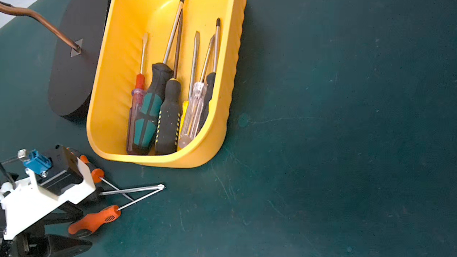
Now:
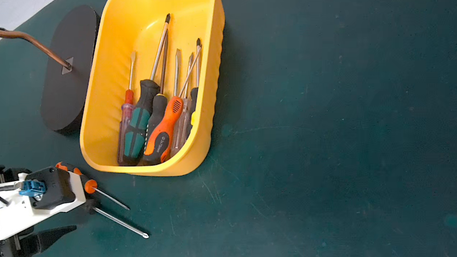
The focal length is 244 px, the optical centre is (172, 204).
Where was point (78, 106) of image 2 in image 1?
[86, 90]
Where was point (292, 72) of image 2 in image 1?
[320, 57]
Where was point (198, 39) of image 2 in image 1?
[218, 20]
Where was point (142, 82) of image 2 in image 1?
[154, 65]
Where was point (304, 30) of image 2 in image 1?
[336, 10]
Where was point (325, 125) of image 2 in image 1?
[356, 117]
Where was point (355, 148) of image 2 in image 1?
[390, 143]
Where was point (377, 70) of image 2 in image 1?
[421, 56]
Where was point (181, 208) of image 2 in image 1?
[192, 203]
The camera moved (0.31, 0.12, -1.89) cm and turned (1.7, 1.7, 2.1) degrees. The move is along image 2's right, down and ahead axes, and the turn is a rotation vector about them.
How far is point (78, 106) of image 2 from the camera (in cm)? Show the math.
Same point in image 1: (86, 90)
Lens distortion: small, but non-square pixels can throw off triangulation
Estimated depth ≈ 40.2 cm
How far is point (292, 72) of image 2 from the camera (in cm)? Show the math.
Same point in image 1: (320, 57)
Lens distortion: small, but non-square pixels can throw off triangulation
Estimated depth ≈ 27.5 cm
